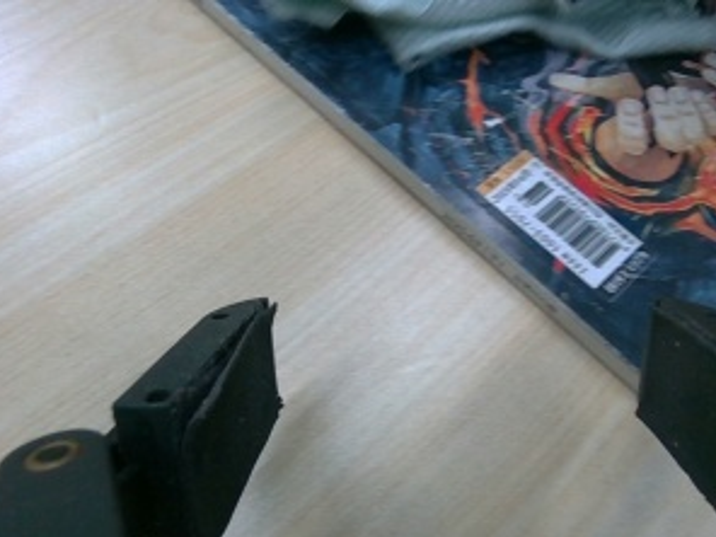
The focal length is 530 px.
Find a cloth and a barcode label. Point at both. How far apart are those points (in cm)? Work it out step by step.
Cloth: at (620, 30), depth ≈ 16.6 cm
Barcode label: at (555, 214), depth ≈ 13.2 cm
Difference across the image ≈ 7.0 cm
Depth difference = 16.6 - 13.2 = 3.4 cm
Straight-line distance = √(difference across the image² + depth difference²) = √(7.0² + 3.4²) = 7.8 cm
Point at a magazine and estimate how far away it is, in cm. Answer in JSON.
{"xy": [622, 211], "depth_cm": 13.3}
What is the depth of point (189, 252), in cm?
13.4
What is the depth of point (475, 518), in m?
0.107
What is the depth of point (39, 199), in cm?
13.9
